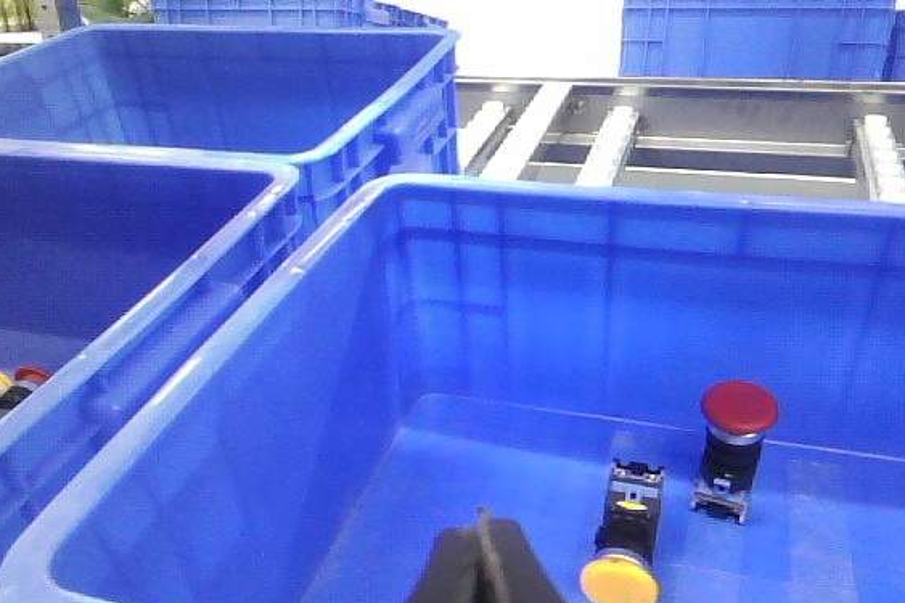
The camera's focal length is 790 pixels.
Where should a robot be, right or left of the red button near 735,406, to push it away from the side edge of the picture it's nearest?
right
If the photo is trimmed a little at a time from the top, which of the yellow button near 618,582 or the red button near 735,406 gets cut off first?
the red button
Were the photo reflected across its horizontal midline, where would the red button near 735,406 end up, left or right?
right
